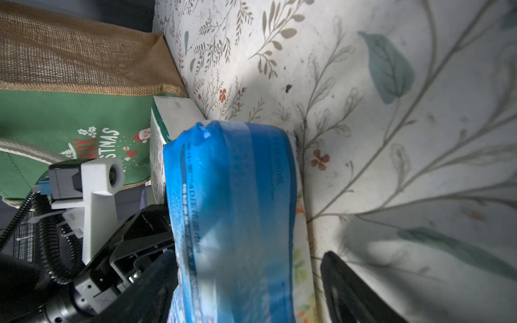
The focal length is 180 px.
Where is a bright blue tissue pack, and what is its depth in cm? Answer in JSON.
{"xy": [229, 162], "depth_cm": 7.9}
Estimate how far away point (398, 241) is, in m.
0.082
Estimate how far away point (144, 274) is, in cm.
7.6
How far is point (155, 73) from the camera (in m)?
0.274
